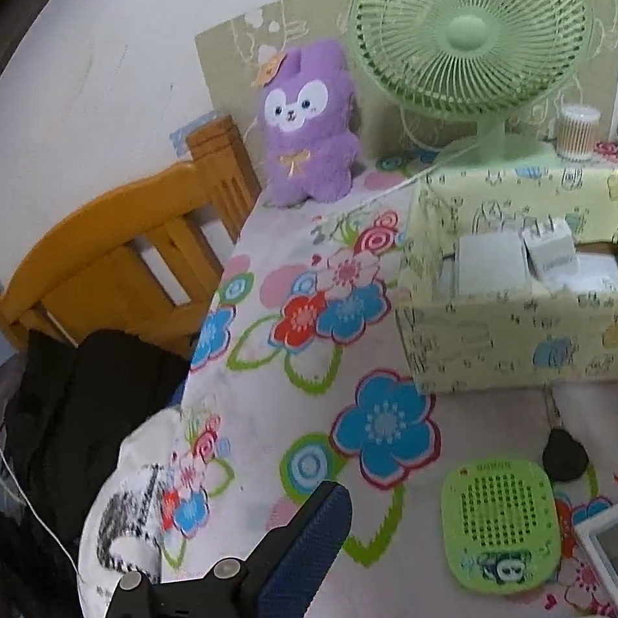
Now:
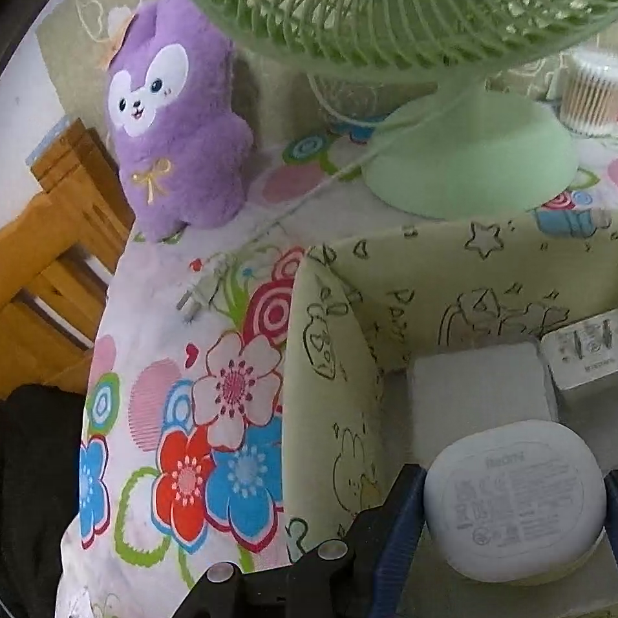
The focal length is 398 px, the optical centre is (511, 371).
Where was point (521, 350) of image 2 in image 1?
[511, 234]
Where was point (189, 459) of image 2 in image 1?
[308, 306]
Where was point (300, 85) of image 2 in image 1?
[390, 121]
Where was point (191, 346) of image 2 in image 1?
[316, 255]
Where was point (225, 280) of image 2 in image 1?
[342, 225]
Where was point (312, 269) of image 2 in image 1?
[421, 183]
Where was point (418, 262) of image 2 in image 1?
[465, 186]
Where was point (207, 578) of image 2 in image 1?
on the gripper
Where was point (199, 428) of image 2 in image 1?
[319, 292]
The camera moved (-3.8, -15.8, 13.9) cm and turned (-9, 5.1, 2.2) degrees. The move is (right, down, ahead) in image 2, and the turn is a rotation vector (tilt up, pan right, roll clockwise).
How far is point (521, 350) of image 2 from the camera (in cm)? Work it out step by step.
Match in image 1: (511, 234)
Lens distortion: too large to triangulate
Estimated depth: about 16.2 cm
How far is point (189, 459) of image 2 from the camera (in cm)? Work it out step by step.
Match in image 1: (308, 306)
Lens distortion: too large to triangulate
Estimated depth: about 17.4 cm
